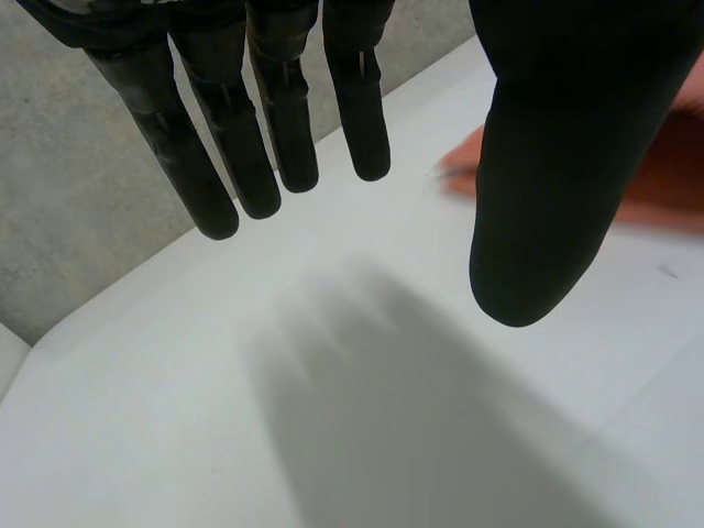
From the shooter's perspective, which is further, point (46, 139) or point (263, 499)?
point (46, 139)

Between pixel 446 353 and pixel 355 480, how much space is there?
63mm

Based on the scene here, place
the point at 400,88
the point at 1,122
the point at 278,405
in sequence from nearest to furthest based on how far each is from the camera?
the point at 278,405 → the point at 1,122 → the point at 400,88

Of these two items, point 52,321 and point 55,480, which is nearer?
point 55,480

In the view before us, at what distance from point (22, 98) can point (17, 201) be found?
0.118 m

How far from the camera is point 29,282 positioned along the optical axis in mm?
534

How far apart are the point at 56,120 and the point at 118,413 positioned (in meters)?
0.391

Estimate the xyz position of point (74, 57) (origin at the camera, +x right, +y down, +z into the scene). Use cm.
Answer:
(-31.4, -23.7, 48.2)

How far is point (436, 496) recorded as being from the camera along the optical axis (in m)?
0.137

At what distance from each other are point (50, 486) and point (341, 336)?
19.5 cm

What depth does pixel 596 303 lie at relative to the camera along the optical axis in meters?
0.168

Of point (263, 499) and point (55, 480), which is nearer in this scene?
point (263, 499)

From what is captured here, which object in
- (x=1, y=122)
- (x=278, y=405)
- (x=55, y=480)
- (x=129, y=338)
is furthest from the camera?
(x=1, y=122)

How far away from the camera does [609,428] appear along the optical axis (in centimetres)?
13.0

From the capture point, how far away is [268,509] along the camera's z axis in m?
0.161

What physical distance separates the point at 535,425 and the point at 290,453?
9.6 cm

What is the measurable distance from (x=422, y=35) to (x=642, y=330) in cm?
60.4

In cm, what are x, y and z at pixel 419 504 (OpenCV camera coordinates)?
(2.1, 7.6, 13.7)

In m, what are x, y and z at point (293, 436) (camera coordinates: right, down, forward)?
(-0.026, 0.072, 0.185)

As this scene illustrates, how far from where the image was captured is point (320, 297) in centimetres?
27.0

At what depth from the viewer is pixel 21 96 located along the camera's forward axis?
1.557 ft

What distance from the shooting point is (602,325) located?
159mm

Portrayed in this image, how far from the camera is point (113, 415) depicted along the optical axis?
0.276m
